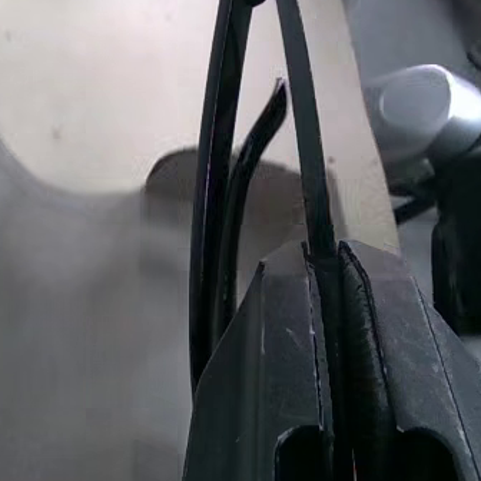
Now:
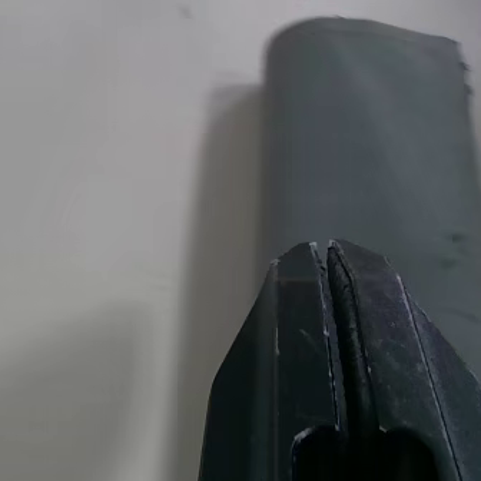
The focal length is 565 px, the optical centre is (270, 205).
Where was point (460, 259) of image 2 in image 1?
hidden
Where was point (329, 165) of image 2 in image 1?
hidden
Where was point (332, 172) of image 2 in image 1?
hidden
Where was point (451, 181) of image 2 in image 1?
hidden
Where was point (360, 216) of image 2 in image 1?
hidden
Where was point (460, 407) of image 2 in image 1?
on the gripper
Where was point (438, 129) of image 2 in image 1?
hidden
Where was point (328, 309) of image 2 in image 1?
on the gripper
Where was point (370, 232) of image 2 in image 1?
hidden
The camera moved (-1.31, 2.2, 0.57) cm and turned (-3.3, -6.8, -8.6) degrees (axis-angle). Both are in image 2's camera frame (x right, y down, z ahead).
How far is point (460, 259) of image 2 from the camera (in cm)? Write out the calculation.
Match in image 1: hidden, so can't triangulate
Depth by eye ≈ 13.4 cm
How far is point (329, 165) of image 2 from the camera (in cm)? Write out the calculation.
Match in image 1: hidden, so can't triangulate
Depth by eye ≈ 13.7 cm
